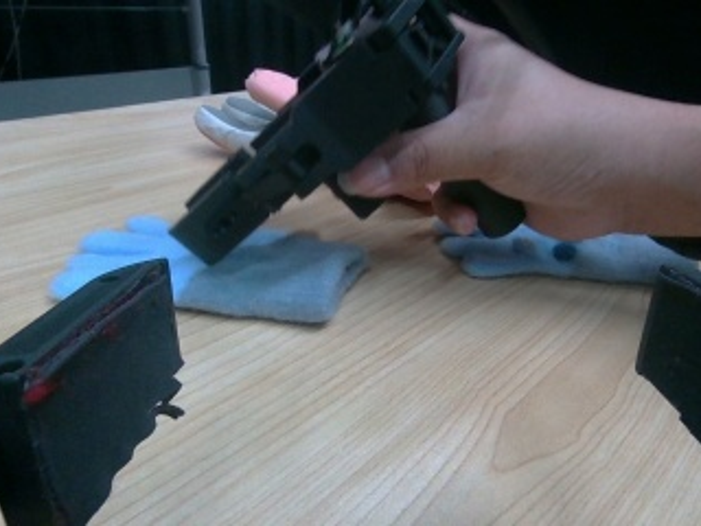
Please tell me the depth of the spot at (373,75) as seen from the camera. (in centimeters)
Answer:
Approx. 16 cm.
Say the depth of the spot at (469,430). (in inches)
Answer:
Approx. 6 in.
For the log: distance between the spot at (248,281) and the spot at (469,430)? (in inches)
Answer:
Approx. 4 in.
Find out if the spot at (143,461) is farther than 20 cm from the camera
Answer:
No.
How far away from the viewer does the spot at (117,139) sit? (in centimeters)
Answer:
Approx. 39 cm.
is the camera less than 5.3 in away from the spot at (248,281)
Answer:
No.
